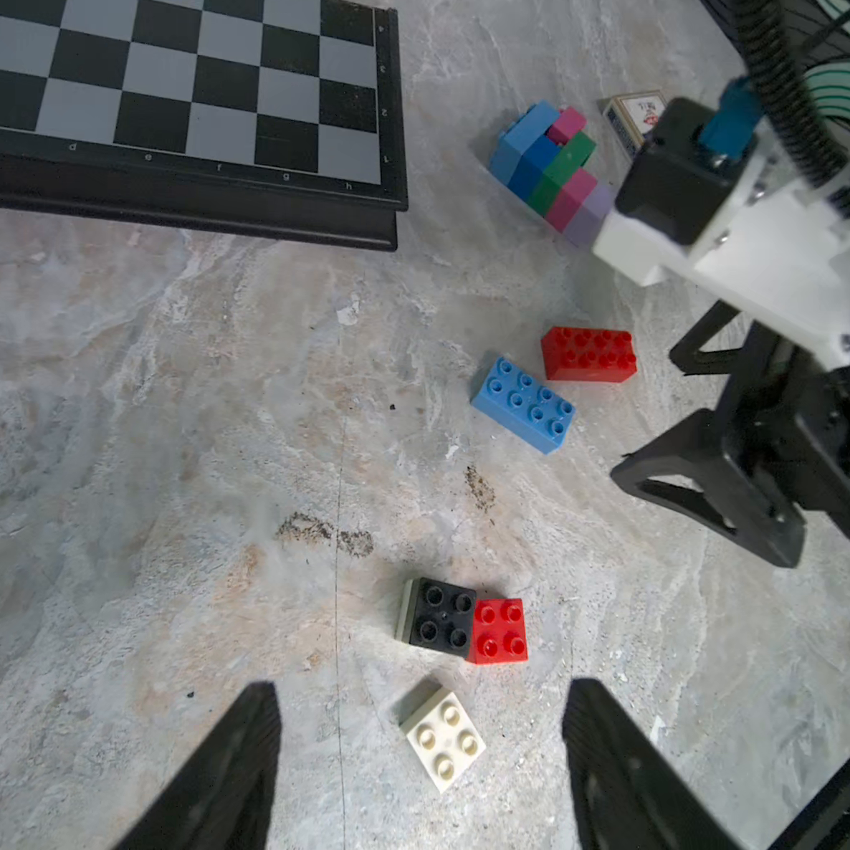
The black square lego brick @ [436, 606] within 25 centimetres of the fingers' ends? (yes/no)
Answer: yes
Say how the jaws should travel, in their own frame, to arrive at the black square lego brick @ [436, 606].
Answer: 0.9 centimetres to the right / 10.3 centimetres down / 12.3 centimetres forward
